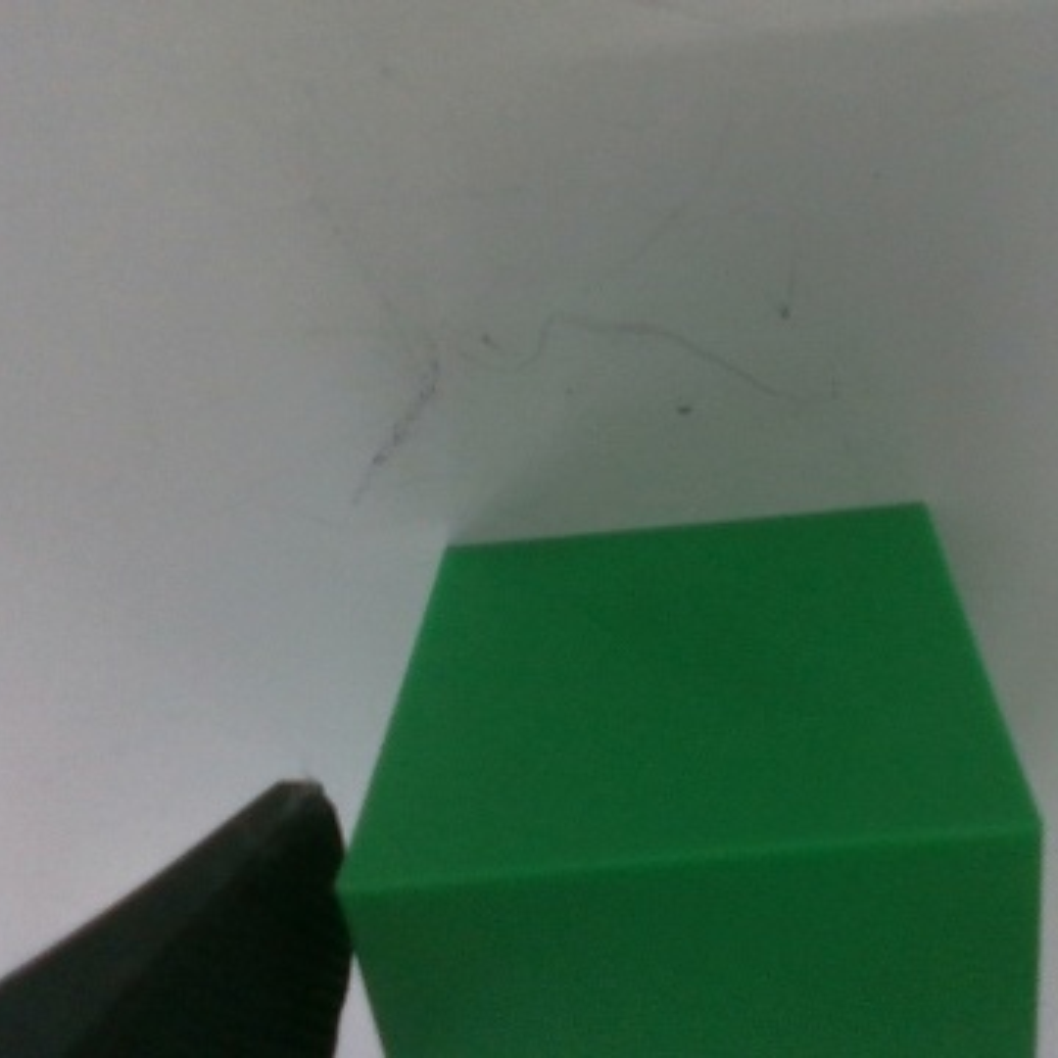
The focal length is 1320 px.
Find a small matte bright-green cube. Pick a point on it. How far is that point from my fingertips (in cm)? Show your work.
Where the fingertips would meet: at (744, 894), depth ≈ 11.9 cm
Small matte bright-green cube: at (697, 841), depth ≈ 8.9 cm
Ahead = object depth - fingertip depth = 8.9 - 11.9 = -3.0 cm
Right of the fingertips ≈ -0.5 cm
Down from the fingertips ≈ -1.2 cm
Straight-line distance = √(ahead² + right² + down²) = √((-3.0)² + (-0.5)² + (-1.2)²) = 3.3 cm
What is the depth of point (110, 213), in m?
0.116
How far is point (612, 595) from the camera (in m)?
0.120
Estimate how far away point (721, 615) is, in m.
0.115
